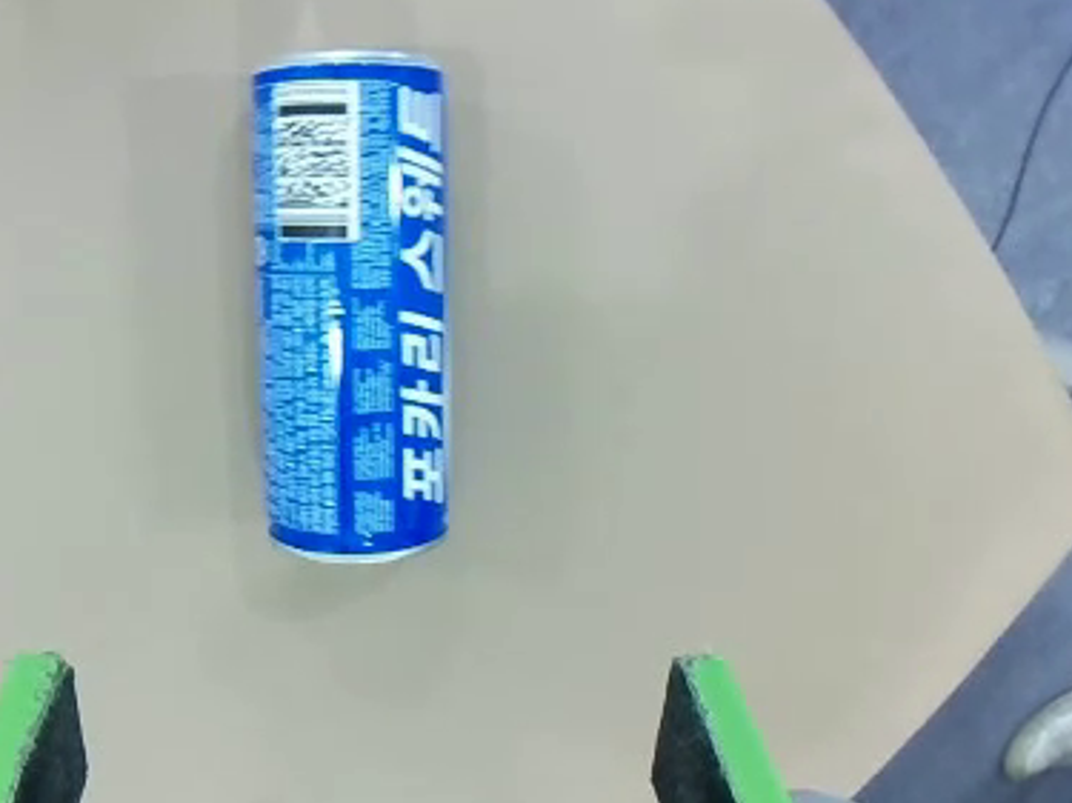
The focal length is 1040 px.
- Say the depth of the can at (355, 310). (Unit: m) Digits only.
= 0.256
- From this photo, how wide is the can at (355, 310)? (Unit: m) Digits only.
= 0.049
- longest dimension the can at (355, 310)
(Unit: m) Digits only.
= 0.129
